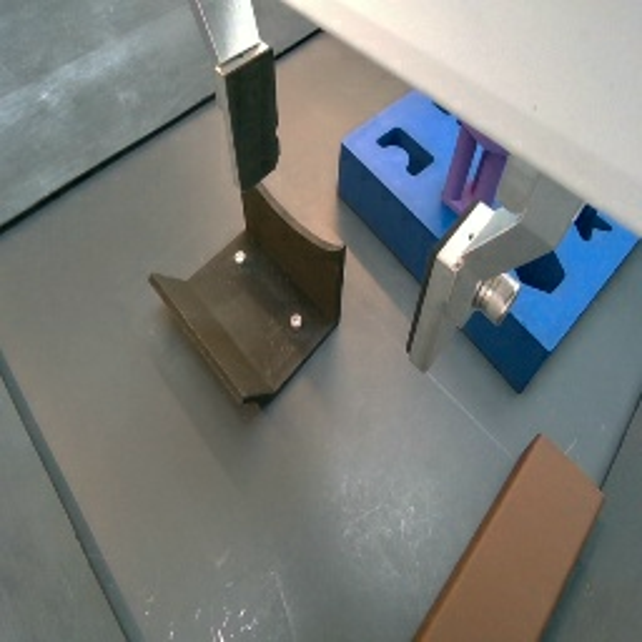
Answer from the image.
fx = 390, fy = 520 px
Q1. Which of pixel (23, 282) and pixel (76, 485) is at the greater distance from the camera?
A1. Pixel (23, 282)

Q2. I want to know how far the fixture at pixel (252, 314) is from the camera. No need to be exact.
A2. About 0.34 meters

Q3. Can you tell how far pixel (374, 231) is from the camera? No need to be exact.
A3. About 0.39 meters

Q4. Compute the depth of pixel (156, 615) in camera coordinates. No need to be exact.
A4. About 0.25 meters

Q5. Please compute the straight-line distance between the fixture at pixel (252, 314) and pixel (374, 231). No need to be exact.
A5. About 0.14 meters

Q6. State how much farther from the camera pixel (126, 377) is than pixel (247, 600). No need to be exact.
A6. About 0.07 meters

